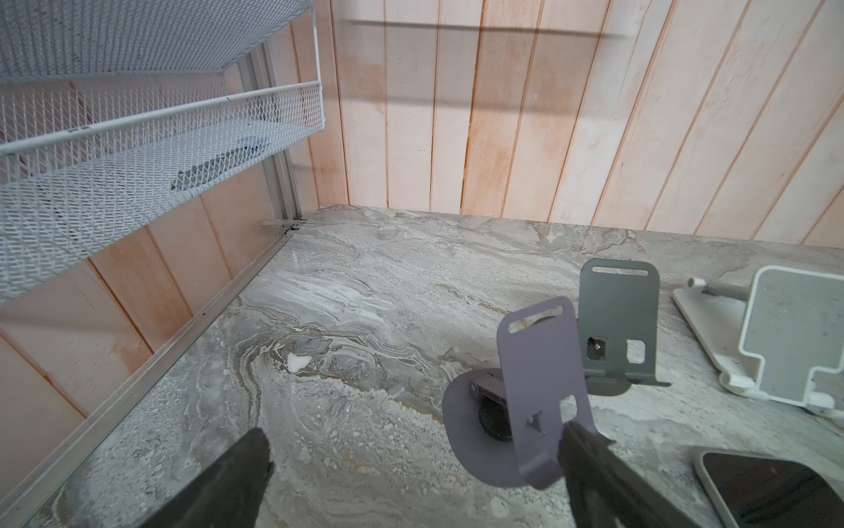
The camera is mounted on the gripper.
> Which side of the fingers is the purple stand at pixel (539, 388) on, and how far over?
7.2 cm to the right
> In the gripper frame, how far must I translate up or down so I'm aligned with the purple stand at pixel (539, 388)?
4.1 cm down
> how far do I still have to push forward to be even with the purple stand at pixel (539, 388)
5.9 cm
